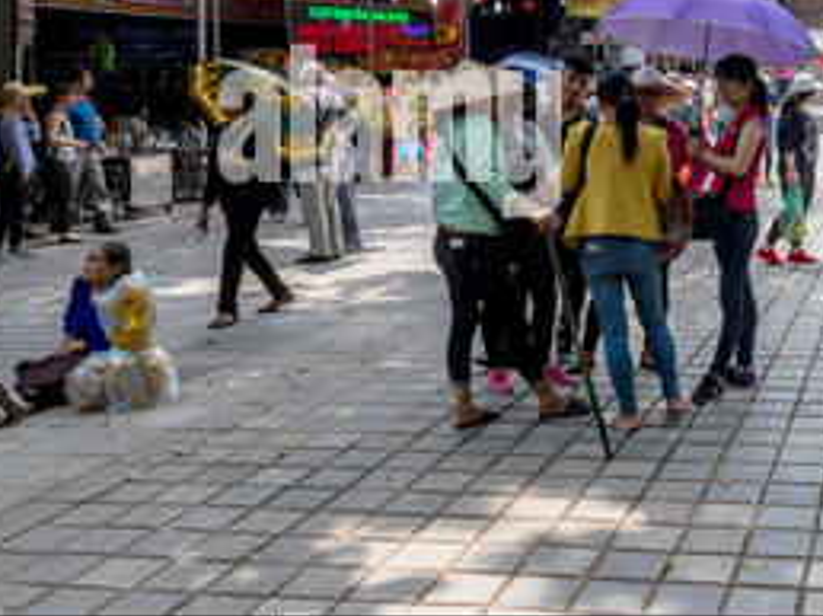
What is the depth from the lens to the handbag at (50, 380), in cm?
726.6
